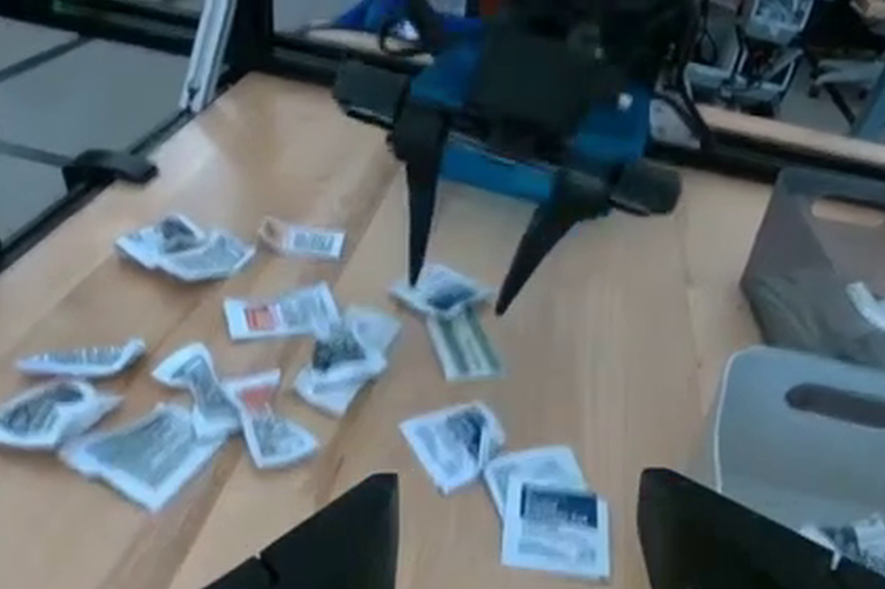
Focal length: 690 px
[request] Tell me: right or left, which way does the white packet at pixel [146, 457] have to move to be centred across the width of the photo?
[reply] Right
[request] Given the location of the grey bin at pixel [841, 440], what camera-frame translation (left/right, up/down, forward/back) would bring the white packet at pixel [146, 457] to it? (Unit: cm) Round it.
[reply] Right by 33 cm, up by 1 cm and forward by 2 cm
